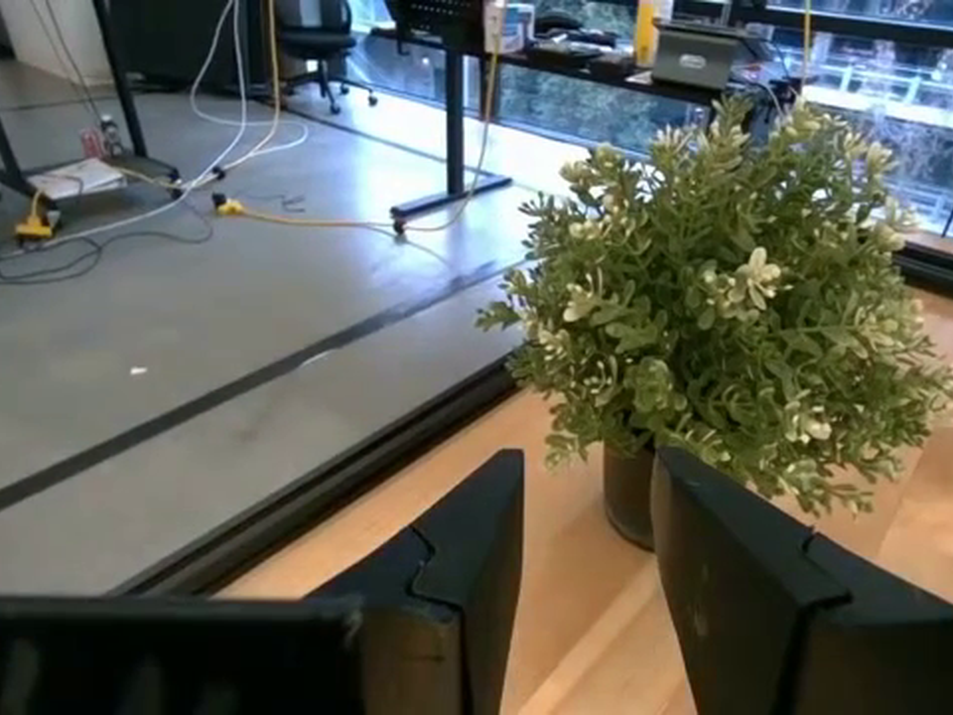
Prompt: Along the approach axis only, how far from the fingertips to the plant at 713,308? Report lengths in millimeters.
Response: roughly 126 millimeters

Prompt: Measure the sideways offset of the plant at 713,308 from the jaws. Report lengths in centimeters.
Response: 5.4 centimeters right

